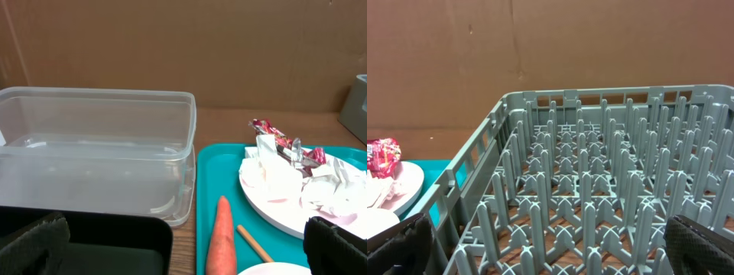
The camera is separated from the carrot near (221,237) by 10.2 inches.
The spot at (337,44) lies at a distance from the carrot near (221,237) of about 19.9 inches.
Comparing the spot at (72,64) with the spot at (198,242), the object at greater depth is the spot at (72,64).
Seen from the camera, the spot at (337,44) lies at a depth of 20.9 inches.
The photo places the spot at (138,198) at a depth of 12.1 inches.
